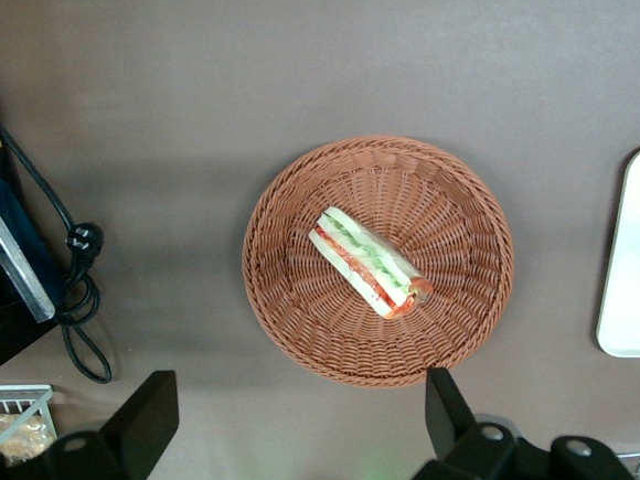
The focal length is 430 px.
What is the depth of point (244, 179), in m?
0.494
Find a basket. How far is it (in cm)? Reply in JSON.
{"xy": [287, 327], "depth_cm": 50.5}
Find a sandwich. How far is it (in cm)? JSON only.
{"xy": [371, 263], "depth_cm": 41.6}
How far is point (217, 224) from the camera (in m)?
0.513
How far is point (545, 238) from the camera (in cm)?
50.0
